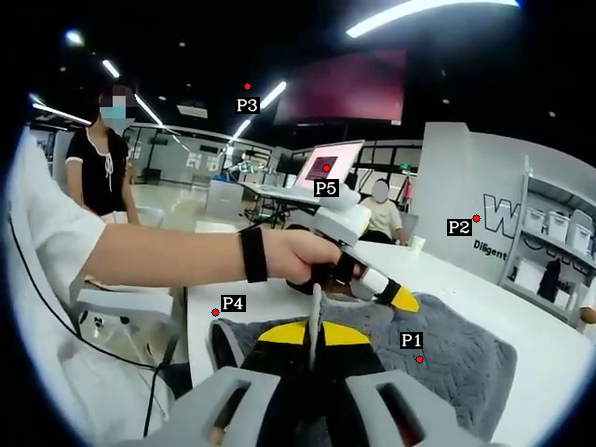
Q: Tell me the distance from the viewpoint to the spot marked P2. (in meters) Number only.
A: 1.863
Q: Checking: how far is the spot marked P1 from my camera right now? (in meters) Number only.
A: 0.148
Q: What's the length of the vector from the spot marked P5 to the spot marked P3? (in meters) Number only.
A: 3.568
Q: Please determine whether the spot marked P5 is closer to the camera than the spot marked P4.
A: no
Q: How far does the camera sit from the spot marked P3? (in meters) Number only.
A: 2.878
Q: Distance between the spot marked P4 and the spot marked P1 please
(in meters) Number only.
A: 0.226
